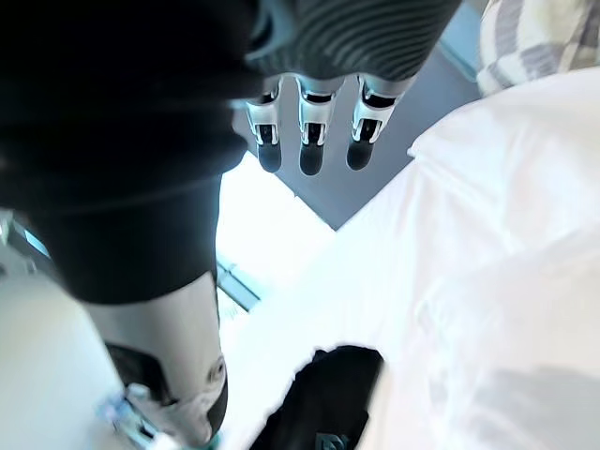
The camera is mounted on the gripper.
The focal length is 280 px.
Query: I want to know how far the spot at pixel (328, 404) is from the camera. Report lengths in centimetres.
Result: 17.2
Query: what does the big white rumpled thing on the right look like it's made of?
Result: It looks like soft white fabric.
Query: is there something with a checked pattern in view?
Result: Yes, at the top right.
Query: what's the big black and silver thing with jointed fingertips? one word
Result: Gripper
